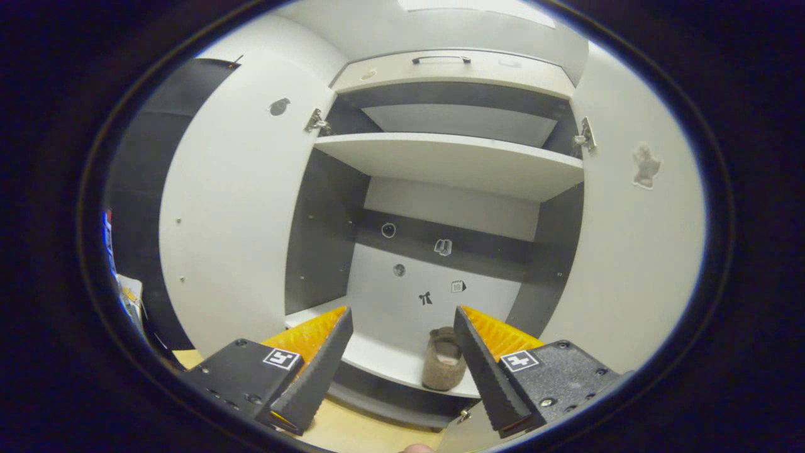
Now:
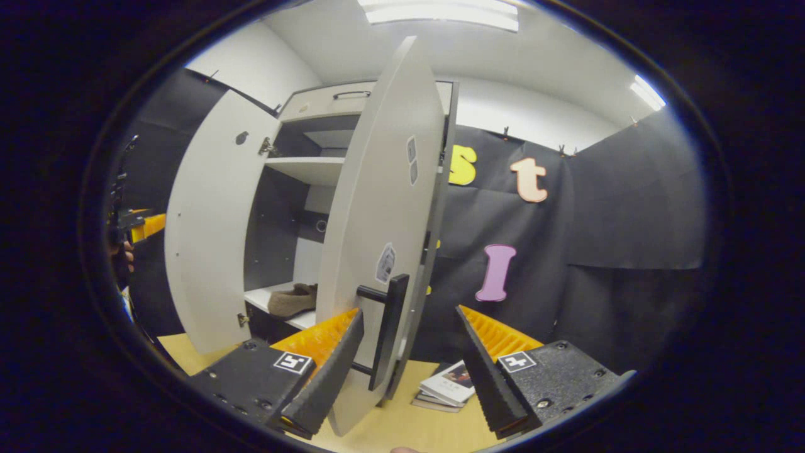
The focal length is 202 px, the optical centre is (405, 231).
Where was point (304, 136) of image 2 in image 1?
[363, 113]
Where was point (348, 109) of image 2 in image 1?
[435, 73]
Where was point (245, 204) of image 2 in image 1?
[285, 200]
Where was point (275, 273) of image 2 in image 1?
[324, 288]
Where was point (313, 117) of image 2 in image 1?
[384, 83]
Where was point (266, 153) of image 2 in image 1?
[317, 131]
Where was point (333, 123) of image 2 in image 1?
[407, 94]
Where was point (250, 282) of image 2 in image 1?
[293, 302]
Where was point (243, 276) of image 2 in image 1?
[284, 293]
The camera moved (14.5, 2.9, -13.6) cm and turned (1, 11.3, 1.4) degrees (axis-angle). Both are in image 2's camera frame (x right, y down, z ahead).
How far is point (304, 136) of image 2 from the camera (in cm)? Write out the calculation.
Same point in image 1: (363, 113)
Lens distortion: too large to triangulate
Depth ≈ 56.1 cm
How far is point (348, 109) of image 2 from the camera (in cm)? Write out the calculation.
Same point in image 1: (435, 73)
Lens distortion: too large to triangulate
Depth ≈ 39.4 cm
